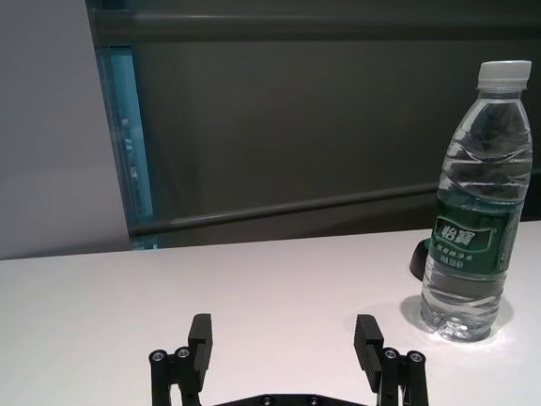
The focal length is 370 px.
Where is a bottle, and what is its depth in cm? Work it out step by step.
Position in the image: (479, 202)
Edges: (443, 337), (508, 61)
Apparent size = sqrt((508 - 443)^2 + (337 - 61)^2) = 284 px
Physical size: about 23.2 cm
Depth = focal length * physical size / apparent size = 370 * 23.2 / 284 = 30.2 cm
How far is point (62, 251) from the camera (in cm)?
54.1
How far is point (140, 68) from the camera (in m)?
0.82
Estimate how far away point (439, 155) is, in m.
1.10
